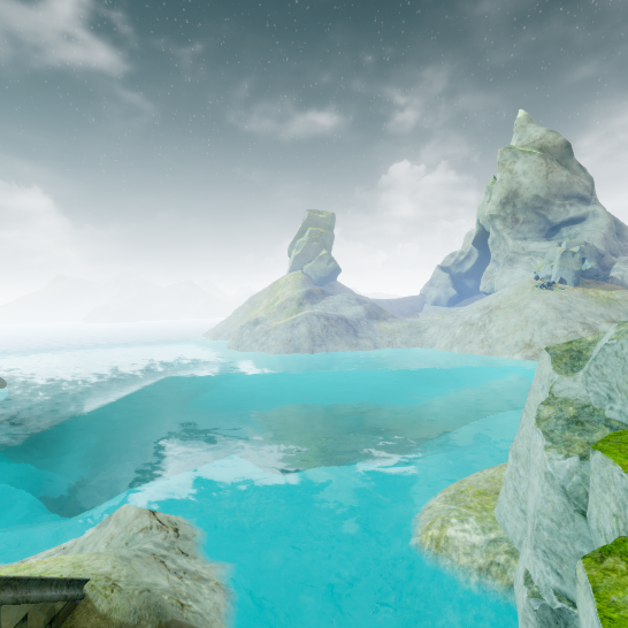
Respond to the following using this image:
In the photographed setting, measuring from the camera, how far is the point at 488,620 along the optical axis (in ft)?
21.4

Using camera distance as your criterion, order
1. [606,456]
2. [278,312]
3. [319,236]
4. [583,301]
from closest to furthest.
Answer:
[606,456] < [583,301] < [278,312] < [319,236]

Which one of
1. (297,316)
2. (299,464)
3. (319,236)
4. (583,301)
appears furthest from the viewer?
(319,236)

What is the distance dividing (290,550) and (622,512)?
658cm

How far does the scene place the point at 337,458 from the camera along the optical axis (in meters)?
26.8

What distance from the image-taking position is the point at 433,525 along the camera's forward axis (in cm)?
831

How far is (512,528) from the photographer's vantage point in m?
7.42

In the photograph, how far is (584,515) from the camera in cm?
499

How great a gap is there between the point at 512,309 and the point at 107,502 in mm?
37842

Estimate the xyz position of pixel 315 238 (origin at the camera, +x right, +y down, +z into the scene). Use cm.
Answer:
(24, -1532, 7449)

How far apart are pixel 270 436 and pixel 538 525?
27.9 m

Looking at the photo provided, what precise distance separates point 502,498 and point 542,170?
2149 inches

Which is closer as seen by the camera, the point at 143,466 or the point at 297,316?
the point at 143,466

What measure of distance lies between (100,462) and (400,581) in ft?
104

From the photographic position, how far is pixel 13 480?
61.0 ft

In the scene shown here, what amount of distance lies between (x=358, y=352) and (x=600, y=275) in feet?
89.2

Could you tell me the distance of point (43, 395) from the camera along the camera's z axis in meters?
55.3

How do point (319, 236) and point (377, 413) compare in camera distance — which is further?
point (319, 236)

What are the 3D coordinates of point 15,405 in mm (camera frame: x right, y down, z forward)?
(-41813, 12804, 50842)

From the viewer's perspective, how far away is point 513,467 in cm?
776

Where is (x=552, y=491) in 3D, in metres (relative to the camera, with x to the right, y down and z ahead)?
(3.34, 2.49, 5.34)

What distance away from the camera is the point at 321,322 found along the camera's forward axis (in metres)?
45.1

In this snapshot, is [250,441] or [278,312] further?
[278,312]
